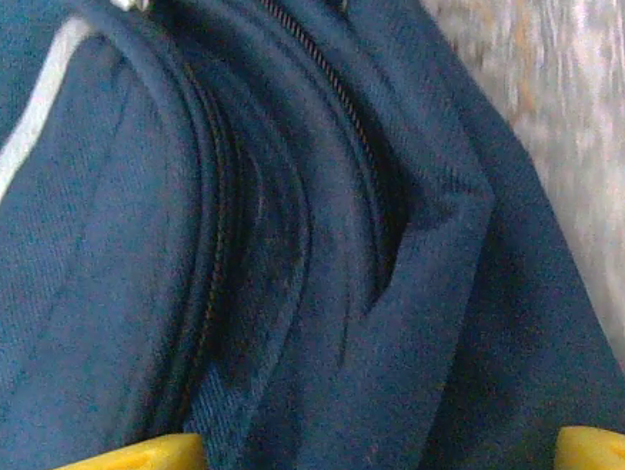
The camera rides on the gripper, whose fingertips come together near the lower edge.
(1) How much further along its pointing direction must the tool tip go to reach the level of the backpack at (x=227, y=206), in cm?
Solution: 5.3 cm
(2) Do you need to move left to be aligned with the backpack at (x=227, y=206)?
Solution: yes
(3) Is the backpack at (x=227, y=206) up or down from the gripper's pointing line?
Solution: up
